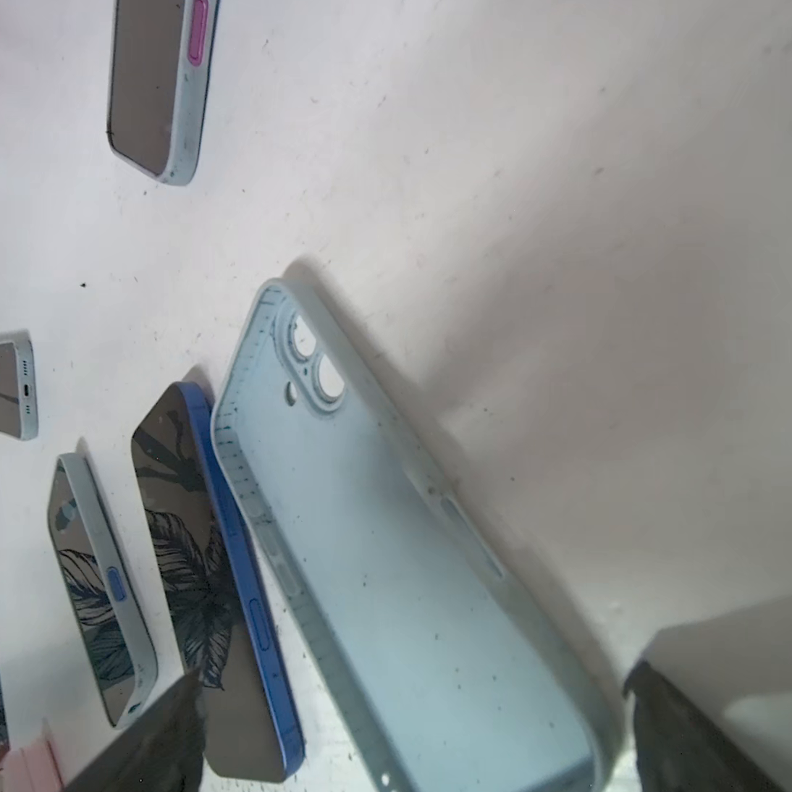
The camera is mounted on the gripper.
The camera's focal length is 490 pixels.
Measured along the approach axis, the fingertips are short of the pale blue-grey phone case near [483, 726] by 0.6 in.
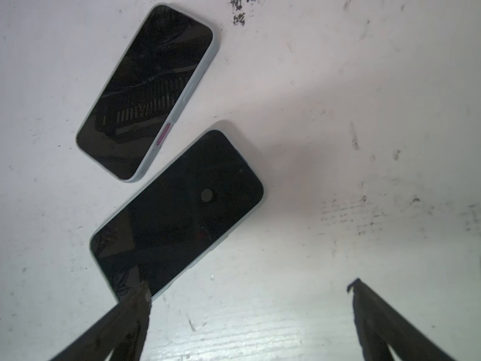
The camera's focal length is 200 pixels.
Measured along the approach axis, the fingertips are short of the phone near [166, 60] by 5.8 in.
